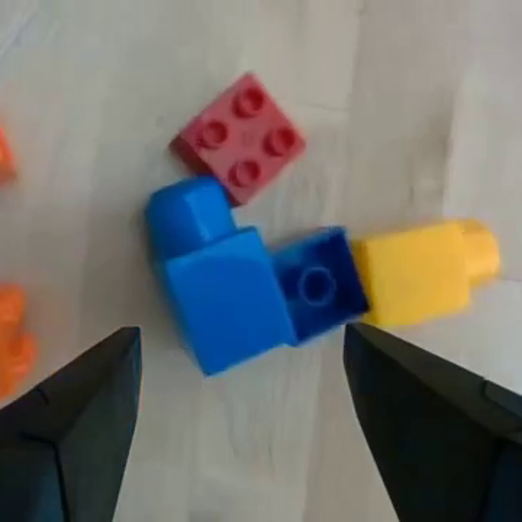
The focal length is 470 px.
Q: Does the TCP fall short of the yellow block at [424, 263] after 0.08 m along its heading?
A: nope
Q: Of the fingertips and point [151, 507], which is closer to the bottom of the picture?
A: Point [151, 507] is closer to the bottom edge than the fingertips.
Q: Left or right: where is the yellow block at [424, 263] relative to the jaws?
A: Right, judging by the image.
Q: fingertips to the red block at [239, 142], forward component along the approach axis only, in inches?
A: Estimated 2.4 in.
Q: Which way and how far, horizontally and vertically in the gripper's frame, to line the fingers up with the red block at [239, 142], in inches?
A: Move the gripper 0.2 in right and 1.5 in up.
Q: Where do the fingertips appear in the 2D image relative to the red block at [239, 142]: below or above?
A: The fingertips appear below the red block at [239, 142] in the 2D image.
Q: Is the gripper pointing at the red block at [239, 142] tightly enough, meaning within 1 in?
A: nope
